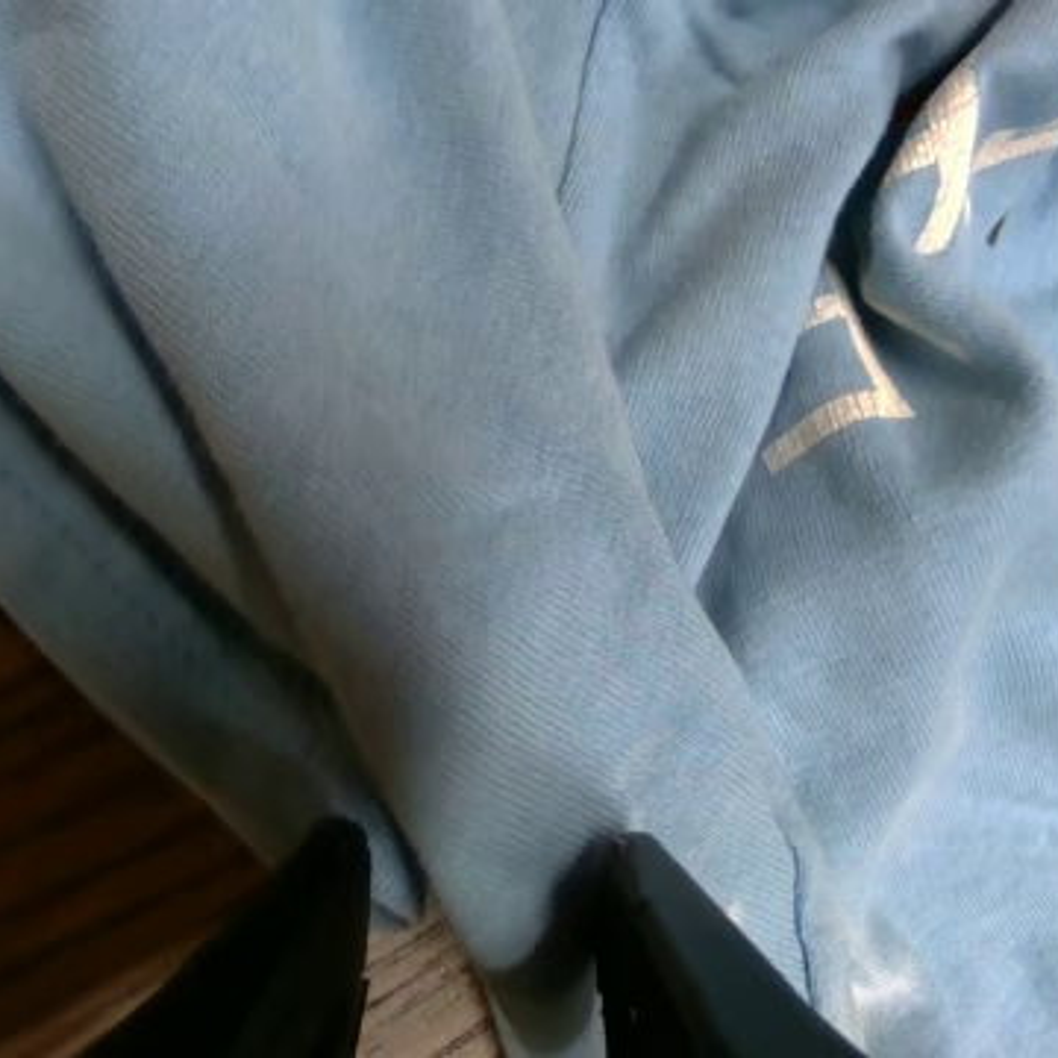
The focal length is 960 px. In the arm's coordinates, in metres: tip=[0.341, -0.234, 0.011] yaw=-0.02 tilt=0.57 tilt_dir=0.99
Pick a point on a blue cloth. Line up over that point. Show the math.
Blue cloth: at (668, 415)
Where the gripper would land: (482, 869)
Error right in the picture ≈ 0.023 m
Error up in the picture ≈ 0.047 m
Picture right, in the arm's axes = (cos(yaw), sin(yaw)) = (cos(-0.02), sin(-0.02)) = (1.000, -0.020)
Picture up, in the arm's axes = (-sin(yaw), cos(yaw)) = (0.020, 1.000)
Move = error right × picture right + error up × picture up = 0.023 × (1.000, -0.020) + 0.047 × (0.020, 1.000) = (0.024, 0.047) m
Target = tip + move = (0.341, -0.234) + (0.024, 0.047) = (0.365, -0.187) m
Distance to move = √(0.024² + 0.047²) = 0.053 m
Lined up to begin with (within 0.02 m)? 0.053 ≥ 0.02, so no
